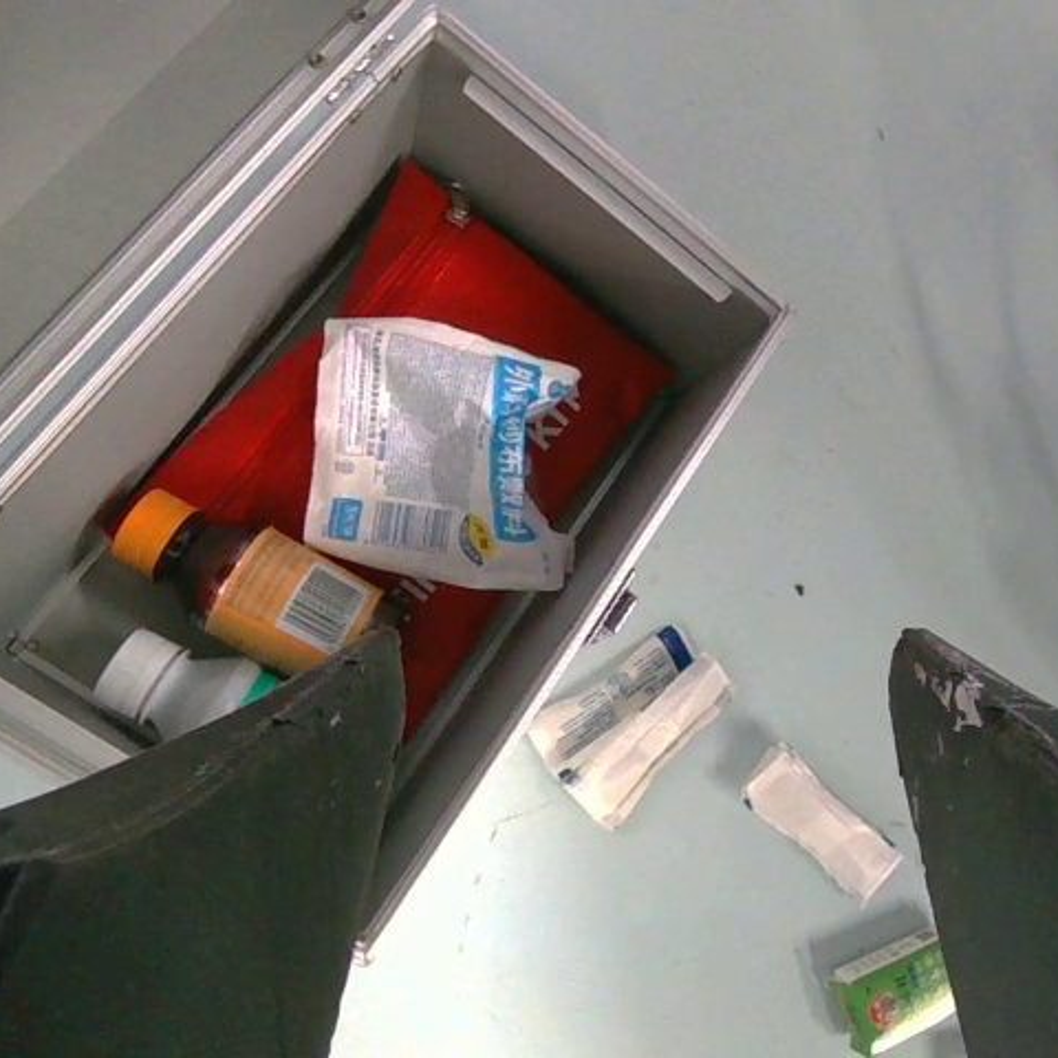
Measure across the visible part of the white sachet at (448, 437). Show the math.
Actual size ~ 9.2 cm
Opposite edges: (435, 581), (458, 329)
Size in pixels = sqrt((458 - 435)**2 + (581 - 329)**2) = 253 px
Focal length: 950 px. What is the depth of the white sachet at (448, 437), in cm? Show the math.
Depth = focal length * actual size / size in pixels = 950 * 9.2 / 253 = 34.5 cm
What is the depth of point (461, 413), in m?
0.34
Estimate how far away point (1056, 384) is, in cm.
52.0
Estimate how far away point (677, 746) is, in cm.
41.5
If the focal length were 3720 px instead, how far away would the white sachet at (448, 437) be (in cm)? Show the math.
Depth = focal length * actual size / size in pixels = 3720 * 9.2 / 253 = 135.3 cm
